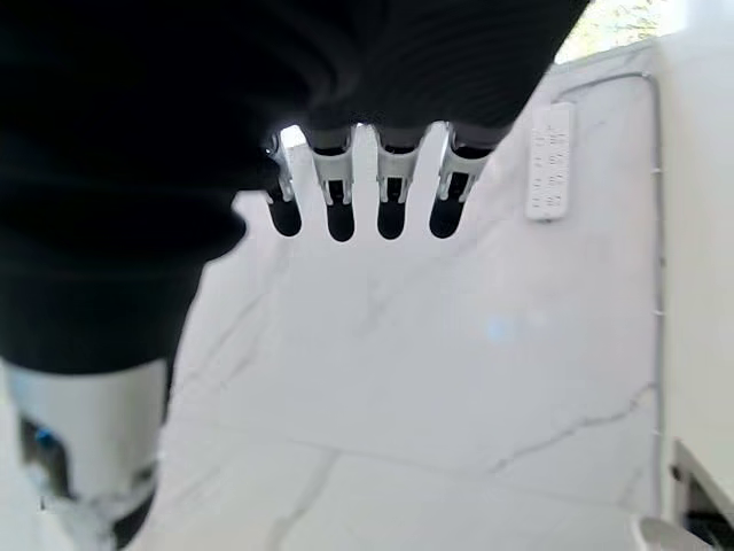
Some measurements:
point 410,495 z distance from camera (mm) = 820
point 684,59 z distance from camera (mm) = 585
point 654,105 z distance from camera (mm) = 663
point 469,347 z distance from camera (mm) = 781
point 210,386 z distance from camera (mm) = 1097
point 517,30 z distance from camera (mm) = 64
